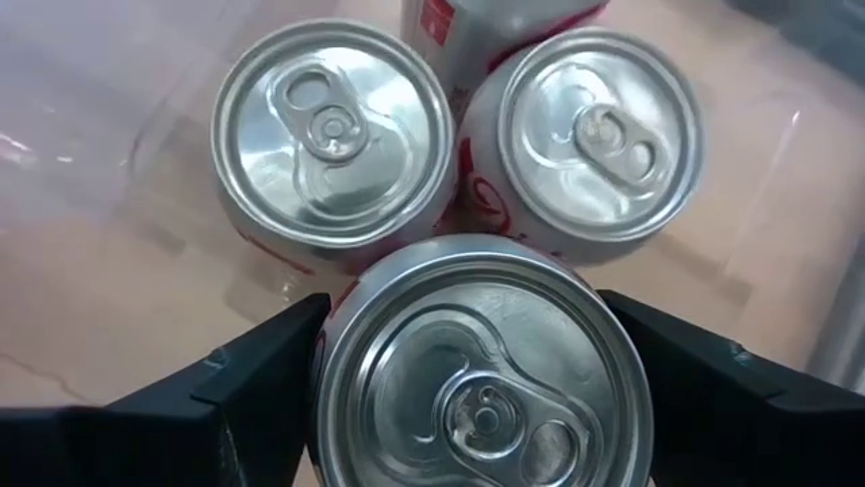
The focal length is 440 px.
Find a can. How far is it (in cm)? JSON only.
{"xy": [331, 130], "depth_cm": 10.2}
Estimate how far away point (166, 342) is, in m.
0.21
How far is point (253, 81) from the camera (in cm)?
10.2
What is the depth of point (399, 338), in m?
0.08
